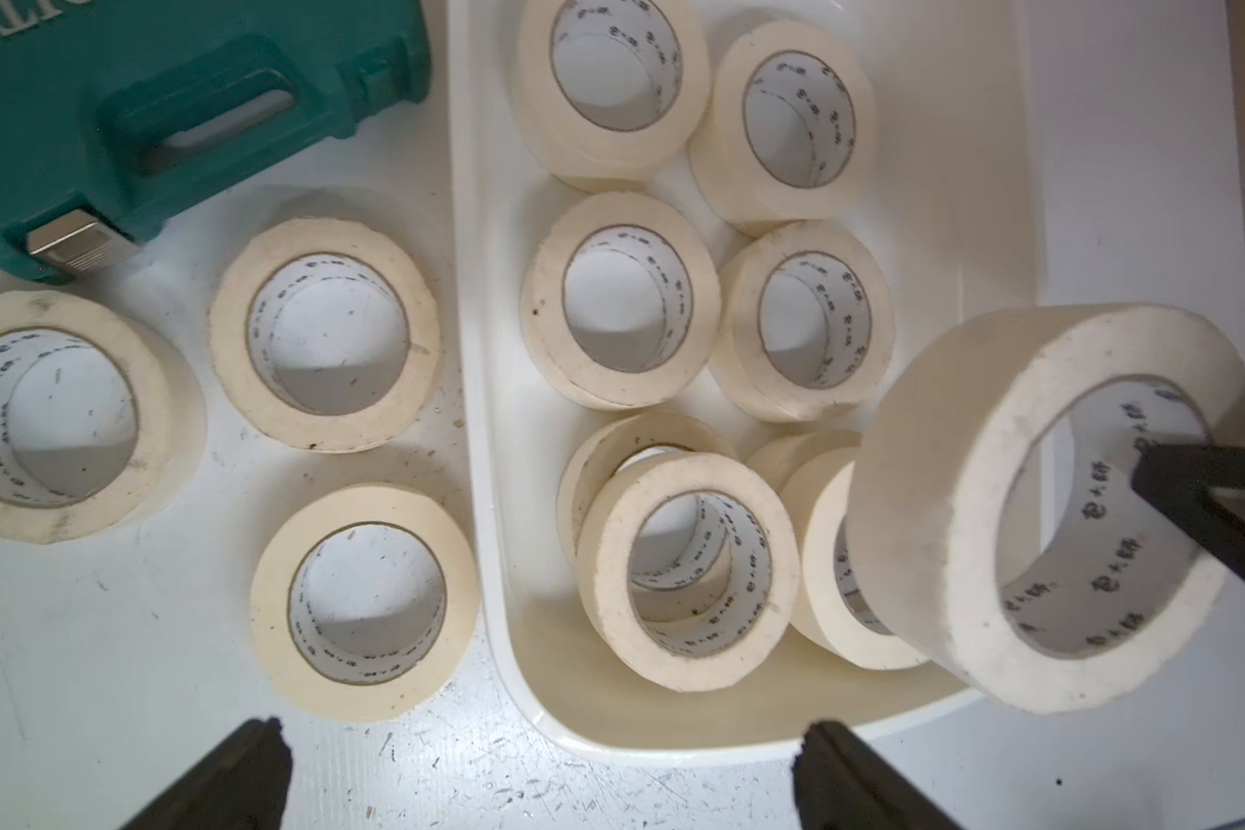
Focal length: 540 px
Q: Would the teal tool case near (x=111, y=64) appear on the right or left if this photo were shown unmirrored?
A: Left.
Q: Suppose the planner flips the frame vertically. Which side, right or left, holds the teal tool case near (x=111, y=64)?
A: Left.
